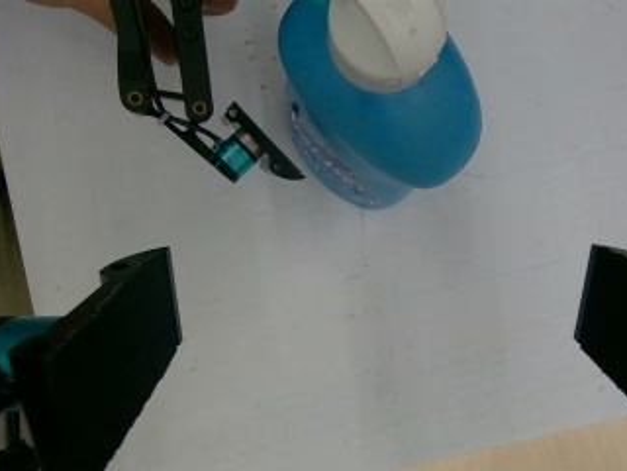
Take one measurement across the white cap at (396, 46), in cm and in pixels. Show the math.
True span ~ 3.0 cm
Edge pixels: (330, 46), (441, 46)
Span in the image = 441 - 330 = 111 px
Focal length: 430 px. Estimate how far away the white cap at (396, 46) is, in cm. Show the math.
Distance from the camera = focal length * true span / span in the image = 430 * 3.0 / 111 = 11.6 cm
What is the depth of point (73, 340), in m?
0.063
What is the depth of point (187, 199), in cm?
29.7
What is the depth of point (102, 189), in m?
0.295
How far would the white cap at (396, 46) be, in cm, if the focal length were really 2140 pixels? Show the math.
Distance from the camera = focal length * true span / span in the image = 2140 * 3.0 / 111 = 57.8 cm
